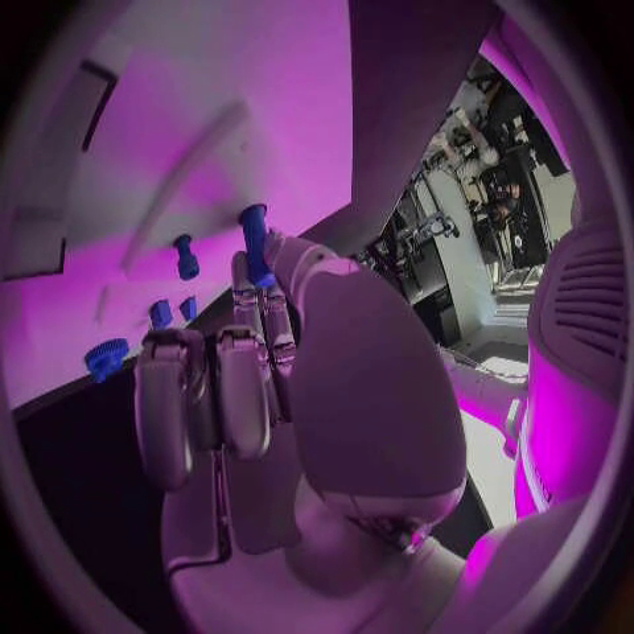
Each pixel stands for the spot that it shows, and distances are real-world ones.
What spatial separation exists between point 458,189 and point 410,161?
9.642ft

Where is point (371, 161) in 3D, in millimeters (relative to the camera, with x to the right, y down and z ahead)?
(56, -115, 136)

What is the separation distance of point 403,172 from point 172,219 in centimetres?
24.3

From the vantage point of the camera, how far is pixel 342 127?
8.6 centimetres

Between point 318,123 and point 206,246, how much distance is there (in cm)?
10.0

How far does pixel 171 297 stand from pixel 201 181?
0.394 ft

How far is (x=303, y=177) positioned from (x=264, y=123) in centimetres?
5.6

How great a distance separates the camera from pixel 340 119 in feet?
0.260

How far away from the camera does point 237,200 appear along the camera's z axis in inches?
3.69

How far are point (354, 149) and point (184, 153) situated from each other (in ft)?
0.380

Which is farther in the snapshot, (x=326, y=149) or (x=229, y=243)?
(x=229, y=243)

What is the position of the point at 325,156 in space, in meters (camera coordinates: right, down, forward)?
(0.010, -0.090, 0.105)

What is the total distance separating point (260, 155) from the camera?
7.7 centimetres

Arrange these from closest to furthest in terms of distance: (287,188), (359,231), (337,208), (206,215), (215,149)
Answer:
(215,149) → (206,215) → (287,188) → (337,208) → (359,231)

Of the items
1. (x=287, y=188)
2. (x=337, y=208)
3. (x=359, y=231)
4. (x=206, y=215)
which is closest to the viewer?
(x=206, y=215)

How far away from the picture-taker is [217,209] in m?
0.089

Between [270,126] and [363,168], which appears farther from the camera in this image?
[363,168]

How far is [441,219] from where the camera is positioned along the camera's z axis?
1055 millimetres

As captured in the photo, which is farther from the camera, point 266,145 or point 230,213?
point 230,213

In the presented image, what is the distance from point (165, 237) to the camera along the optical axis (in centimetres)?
7.7

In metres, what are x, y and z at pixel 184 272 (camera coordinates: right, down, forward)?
(-0.076, -0.021, 0.089)

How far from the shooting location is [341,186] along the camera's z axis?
6.07 inches

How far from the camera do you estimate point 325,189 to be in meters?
0.146
